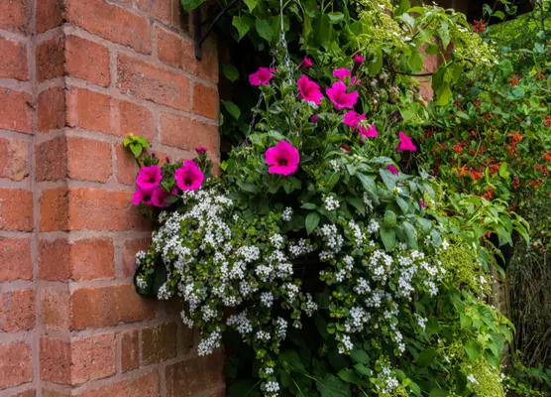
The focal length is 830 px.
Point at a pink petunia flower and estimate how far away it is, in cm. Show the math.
Position in the image: (282, 159)
Edges: (266, 161), (299, 156)
Apparent size = √((299 - 266)² + (161 - 156)²) = 33 px
Real size ≈ 5.5 cm
Distance = focal length · real size / apparent size = 830 · 5.5 / 33 = 138.3 cm
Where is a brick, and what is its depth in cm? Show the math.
Position in the image: (89, 210)
Edges: (41, 207), (148, 222)
Apparent size = √((148 - 41)² + (222 - 207)²) = 108 px
Real size ≈ 17.2 cm
Distance = focal length · real size / apparent size = 830 · 17.2 / 108 = 132.2 cm
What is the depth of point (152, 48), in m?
1.455
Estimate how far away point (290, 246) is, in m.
1.365
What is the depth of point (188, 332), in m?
1.482
